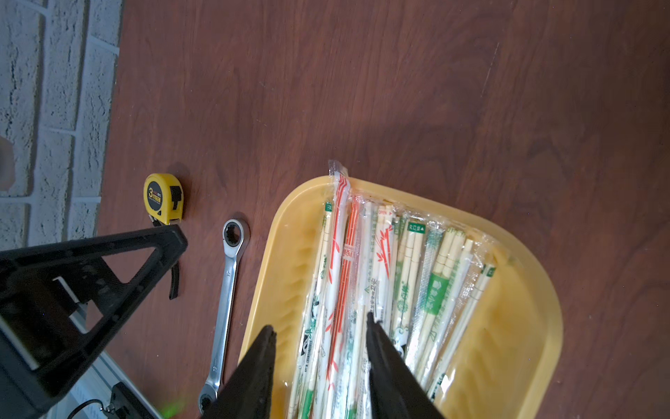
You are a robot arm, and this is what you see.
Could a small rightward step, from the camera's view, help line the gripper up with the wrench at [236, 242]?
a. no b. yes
a.
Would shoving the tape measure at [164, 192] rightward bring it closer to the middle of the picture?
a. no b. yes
b.
